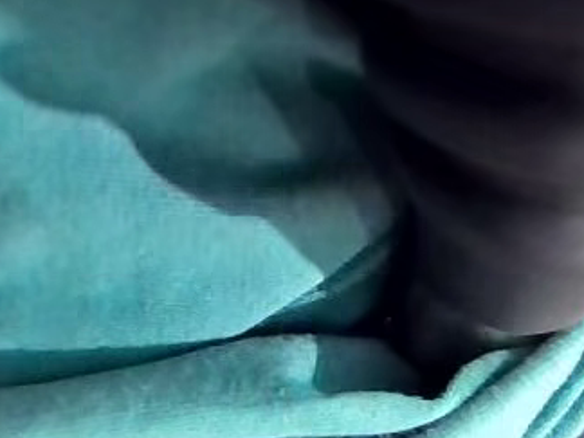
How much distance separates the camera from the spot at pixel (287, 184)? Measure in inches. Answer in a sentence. The distance between the lens and the spot at pixel (287, 184) is 3.0 inches.
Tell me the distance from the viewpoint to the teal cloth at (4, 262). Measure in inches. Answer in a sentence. The z-distance from the camera to the teal cloth at (4, 262) is 2.8 inches.
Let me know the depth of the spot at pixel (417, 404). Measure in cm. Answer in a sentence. Looking through the camera, the spot at pixel (417, 404) is about 7.8 centimetres away.
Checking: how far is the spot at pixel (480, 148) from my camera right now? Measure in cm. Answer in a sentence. The depth of the spot at pixel (480, 148) is 6.2 centimetres.
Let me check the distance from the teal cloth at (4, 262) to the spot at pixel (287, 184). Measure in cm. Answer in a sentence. Going straight from the teal cloth at (4, 262) to the spot at pixel (287, 184) covers 3.7 centimetres.
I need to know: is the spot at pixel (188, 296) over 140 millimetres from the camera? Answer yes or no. no
